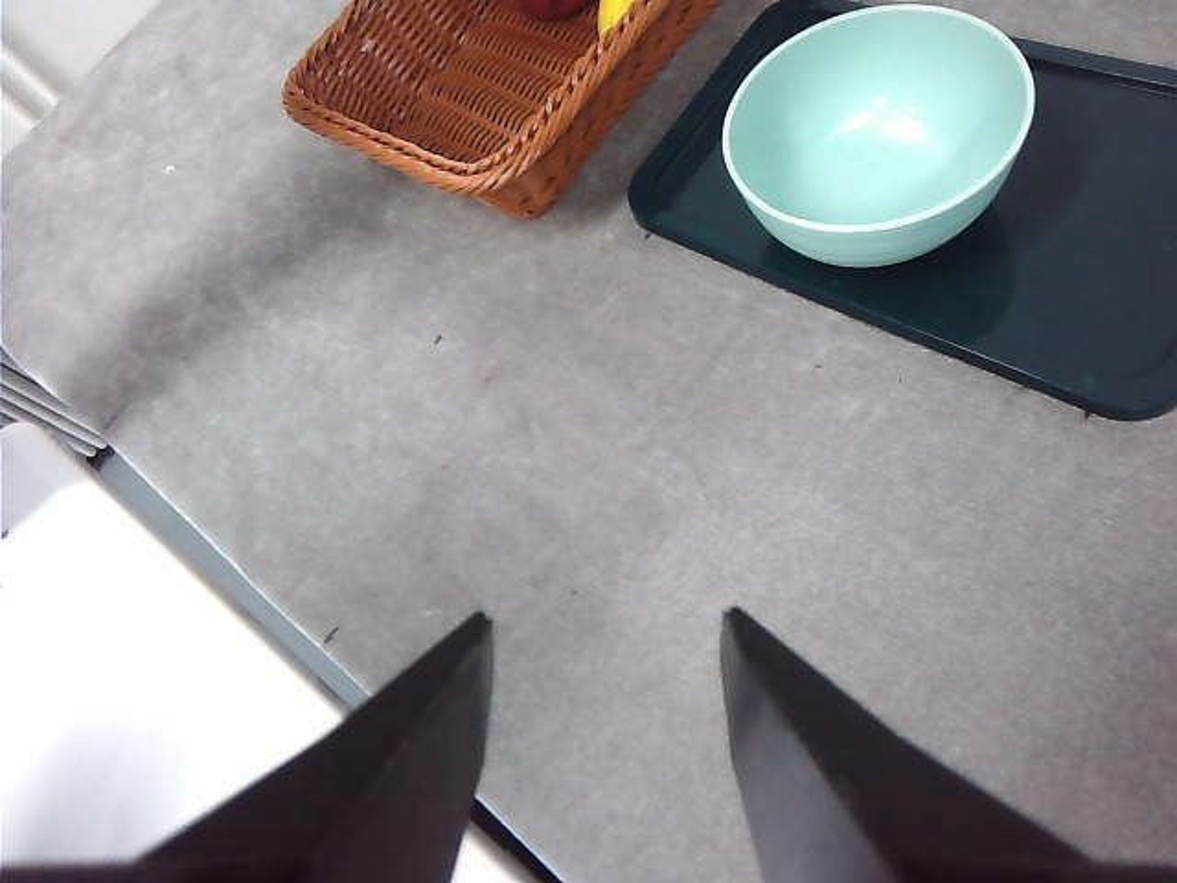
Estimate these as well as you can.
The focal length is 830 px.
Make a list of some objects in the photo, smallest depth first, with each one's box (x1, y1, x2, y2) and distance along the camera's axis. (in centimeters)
1. black tray: [629, 0, 1177, 419], 33.6 cm
2. mint green bowl: [723, 4, 1035, 267], 38.9 cm
3. brown wicker basket: [283, 0, 717, 217], 49.4 cm

